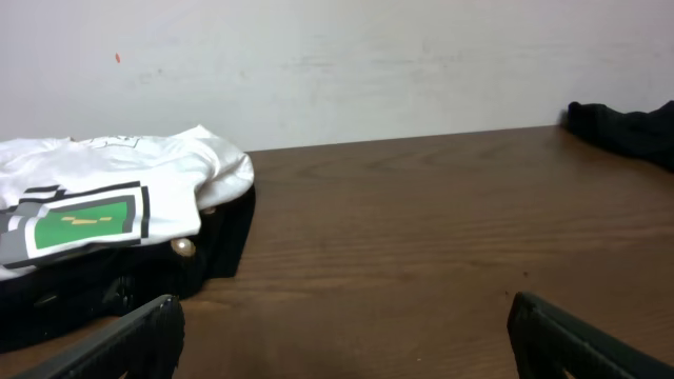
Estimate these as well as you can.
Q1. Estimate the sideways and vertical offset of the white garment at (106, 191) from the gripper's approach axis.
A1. 21.8 cm to the left, then 6.9 cm down

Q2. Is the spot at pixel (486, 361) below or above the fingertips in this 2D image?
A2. below

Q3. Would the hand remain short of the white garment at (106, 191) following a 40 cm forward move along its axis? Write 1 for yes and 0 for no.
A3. 0

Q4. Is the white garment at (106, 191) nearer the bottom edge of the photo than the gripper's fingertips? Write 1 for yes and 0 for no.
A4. 0

